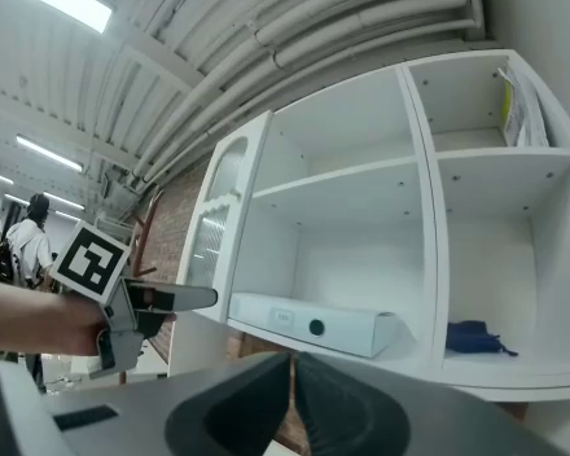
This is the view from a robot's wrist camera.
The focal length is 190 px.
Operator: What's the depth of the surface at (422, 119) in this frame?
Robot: about 0.291 m
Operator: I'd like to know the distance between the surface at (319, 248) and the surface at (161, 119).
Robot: about 2.392 m
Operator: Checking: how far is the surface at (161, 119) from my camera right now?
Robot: about 1.917 m
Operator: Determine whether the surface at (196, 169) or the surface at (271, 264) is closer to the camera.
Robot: the surface at (271, 264)
